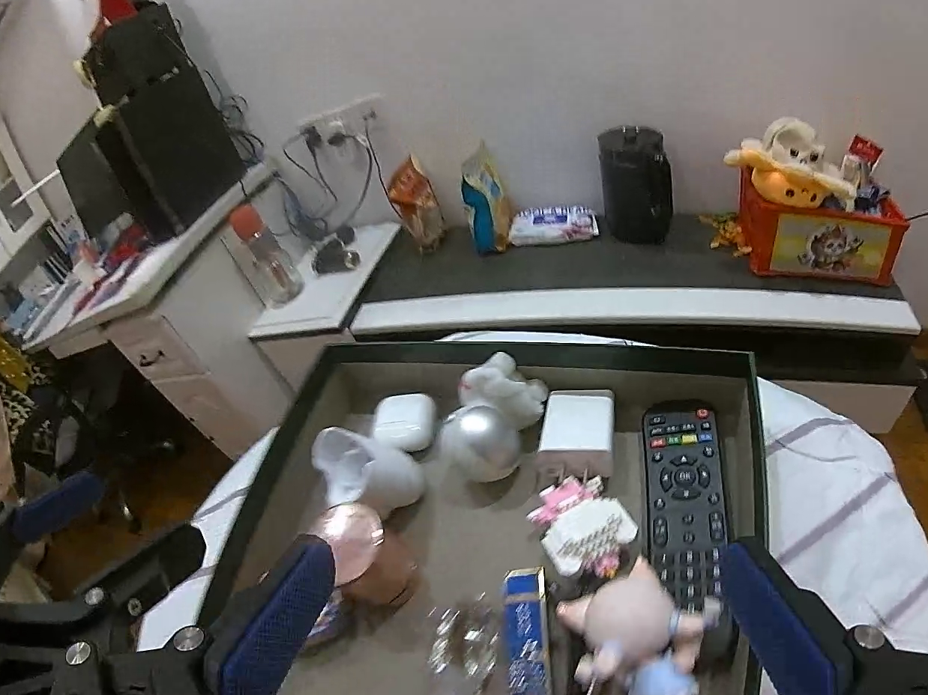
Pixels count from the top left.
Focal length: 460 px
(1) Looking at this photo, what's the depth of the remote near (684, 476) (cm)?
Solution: Measured from the camera, the remote near (684, 476) is 23.8 cm away.
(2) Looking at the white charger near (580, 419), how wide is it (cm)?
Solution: The true width of the white charger near (580, 419) is 3.9 cm.
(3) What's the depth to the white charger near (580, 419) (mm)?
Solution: The distance from the camera to the white charger near (580, 419) is 261 mm.
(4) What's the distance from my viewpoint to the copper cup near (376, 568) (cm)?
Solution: Along the camera's viewing axis, the copper cup near (376, 568) is 20.8 cm out.
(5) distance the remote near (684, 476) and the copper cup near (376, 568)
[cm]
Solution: Going straight from the remote near (684, 476) to the copper cup near (376, 568) covers 16.6 cm.
